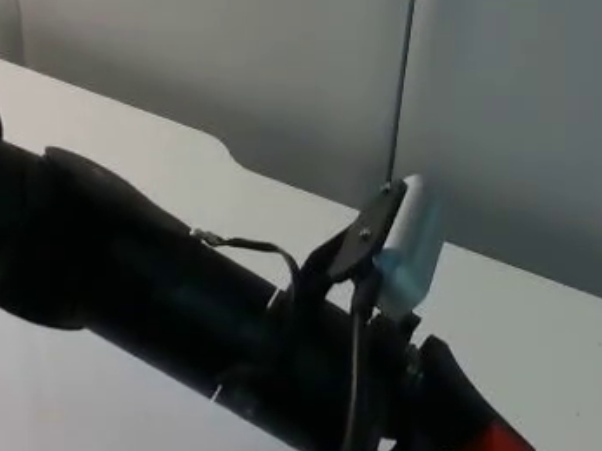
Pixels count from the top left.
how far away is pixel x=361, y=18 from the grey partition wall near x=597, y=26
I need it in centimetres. 18.8 cm.
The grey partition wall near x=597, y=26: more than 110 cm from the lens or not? No.
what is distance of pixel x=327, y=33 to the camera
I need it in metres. 0.856 m.
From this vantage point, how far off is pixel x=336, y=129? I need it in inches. 35.4 in.
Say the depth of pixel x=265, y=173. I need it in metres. 0.967 m.
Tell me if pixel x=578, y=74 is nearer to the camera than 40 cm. No.
